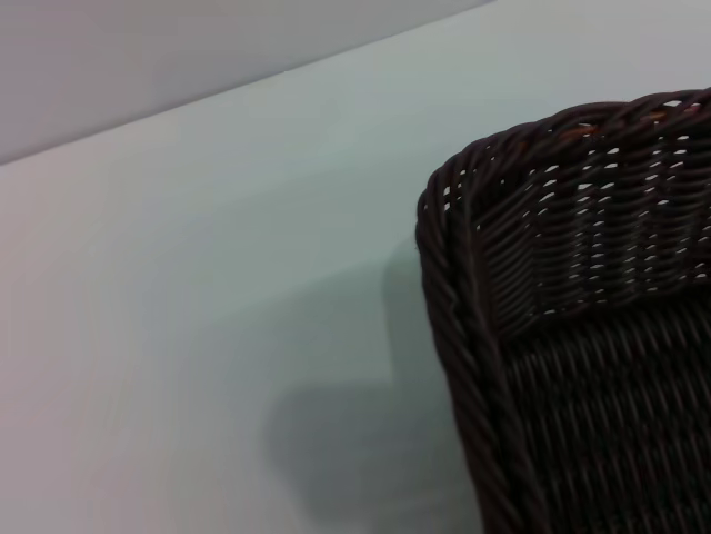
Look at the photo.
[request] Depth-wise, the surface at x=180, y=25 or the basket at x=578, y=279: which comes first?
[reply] The basket at x=578, y=279
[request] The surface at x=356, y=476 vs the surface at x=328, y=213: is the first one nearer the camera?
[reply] Yes
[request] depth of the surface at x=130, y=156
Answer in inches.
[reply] Approximately 16.7 inches
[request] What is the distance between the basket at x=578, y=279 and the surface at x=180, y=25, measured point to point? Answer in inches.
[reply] Approximately 10.1 inches
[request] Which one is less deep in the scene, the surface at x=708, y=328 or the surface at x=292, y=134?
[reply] The surface at x=708, y=328
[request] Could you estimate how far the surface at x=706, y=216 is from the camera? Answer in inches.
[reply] Approximately 11.9 inches
